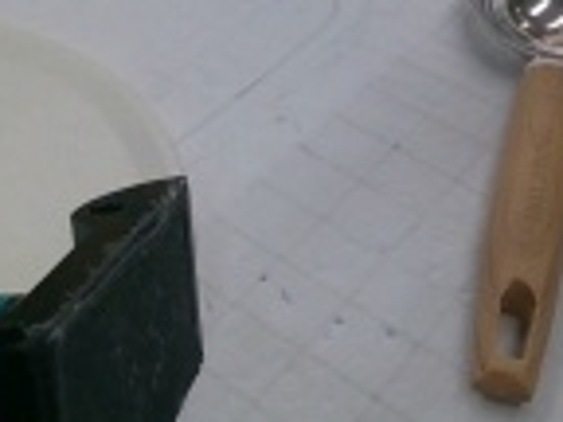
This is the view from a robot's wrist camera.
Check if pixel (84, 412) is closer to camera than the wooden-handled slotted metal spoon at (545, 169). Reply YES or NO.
YES.
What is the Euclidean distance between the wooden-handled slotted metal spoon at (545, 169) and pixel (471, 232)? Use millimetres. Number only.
29
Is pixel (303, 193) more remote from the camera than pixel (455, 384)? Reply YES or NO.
YES.
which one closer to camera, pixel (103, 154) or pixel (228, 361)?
pixel (228, 361)
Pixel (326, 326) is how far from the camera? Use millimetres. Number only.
229
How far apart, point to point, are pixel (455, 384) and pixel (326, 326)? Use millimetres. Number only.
38
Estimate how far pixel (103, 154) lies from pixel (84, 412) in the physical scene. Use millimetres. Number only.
190
